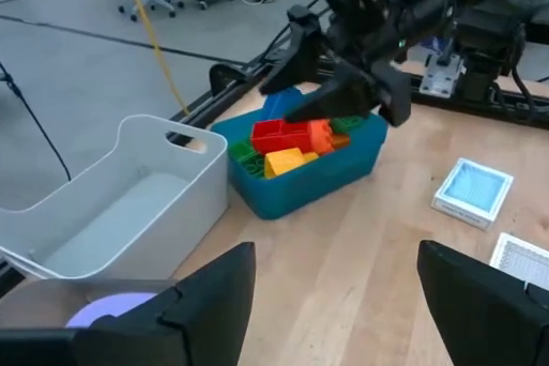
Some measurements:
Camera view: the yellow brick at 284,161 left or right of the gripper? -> left
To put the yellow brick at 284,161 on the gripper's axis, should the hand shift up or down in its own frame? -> down
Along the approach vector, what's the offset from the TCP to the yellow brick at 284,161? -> 10.0 inches
